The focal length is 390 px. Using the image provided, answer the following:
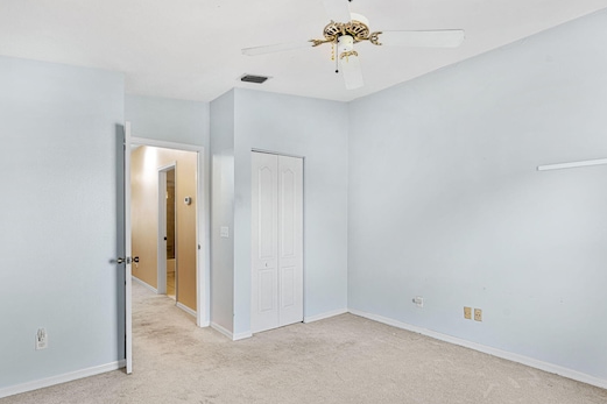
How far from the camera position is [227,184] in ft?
13.8

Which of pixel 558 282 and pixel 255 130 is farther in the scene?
pixel 255 130

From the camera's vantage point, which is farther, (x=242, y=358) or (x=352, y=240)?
(x=352, y=240)

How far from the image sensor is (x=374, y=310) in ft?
15.0

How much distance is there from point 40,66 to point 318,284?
3436 millimetres

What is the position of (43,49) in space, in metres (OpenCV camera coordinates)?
(-1.94, -1.14, 2.99)

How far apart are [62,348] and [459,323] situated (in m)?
3.47

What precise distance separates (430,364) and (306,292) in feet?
5.68

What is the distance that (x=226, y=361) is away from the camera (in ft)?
11.2

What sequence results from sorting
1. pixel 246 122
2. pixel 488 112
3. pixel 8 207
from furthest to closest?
pixel 246 122
pixel 488 112
pixel 8 207

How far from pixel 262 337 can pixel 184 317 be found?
1.35m

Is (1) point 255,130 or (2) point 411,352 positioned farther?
(1) point 255,130

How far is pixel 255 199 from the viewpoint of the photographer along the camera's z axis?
4282 mm

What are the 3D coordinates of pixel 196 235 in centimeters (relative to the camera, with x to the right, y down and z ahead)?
(-130, 41, 475)

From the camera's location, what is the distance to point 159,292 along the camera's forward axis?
6359mm

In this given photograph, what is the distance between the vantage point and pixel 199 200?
14.9 ft

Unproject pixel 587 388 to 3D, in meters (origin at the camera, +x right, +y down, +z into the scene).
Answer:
(2.05, 1.34, 2.75)

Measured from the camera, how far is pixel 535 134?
318cm

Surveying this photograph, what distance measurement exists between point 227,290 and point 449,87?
3045 mm

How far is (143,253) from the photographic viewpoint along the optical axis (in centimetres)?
708

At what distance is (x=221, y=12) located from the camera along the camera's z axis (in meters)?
2.58

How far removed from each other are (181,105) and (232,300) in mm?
2239

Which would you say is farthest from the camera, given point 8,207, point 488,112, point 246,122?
point 246,122
